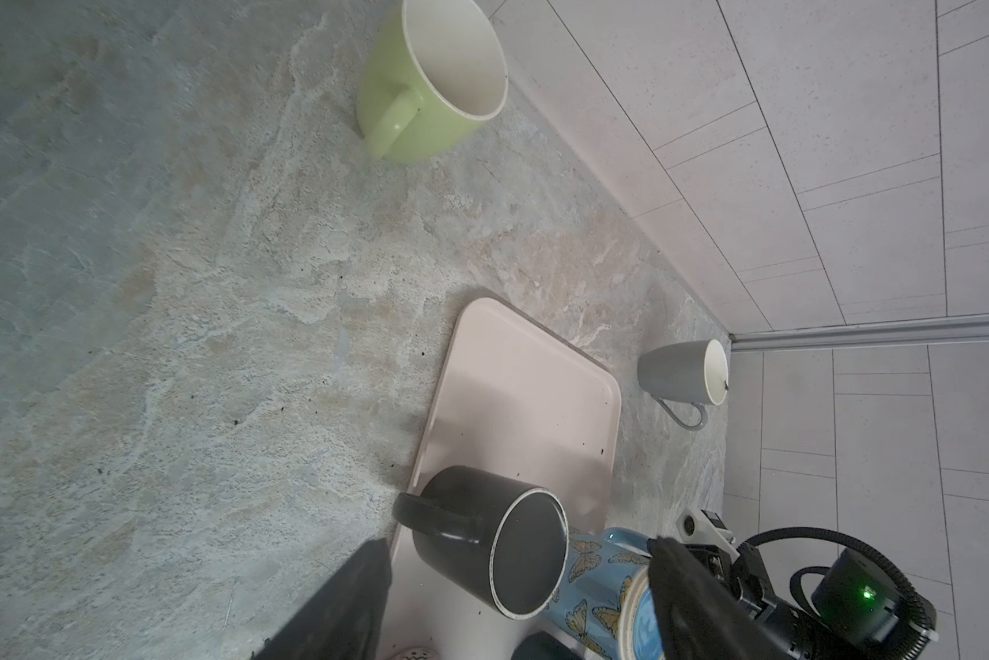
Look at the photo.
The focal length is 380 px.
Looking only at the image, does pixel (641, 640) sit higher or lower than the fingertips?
lower
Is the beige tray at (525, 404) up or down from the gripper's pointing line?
down
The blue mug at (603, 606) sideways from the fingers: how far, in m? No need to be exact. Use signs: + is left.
-0.07
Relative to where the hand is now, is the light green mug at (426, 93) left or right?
left
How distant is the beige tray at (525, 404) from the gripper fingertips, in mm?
312
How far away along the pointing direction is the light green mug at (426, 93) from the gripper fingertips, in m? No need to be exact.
0.21
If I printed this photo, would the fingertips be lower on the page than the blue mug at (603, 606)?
nope
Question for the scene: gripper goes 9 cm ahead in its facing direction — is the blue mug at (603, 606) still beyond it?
yep
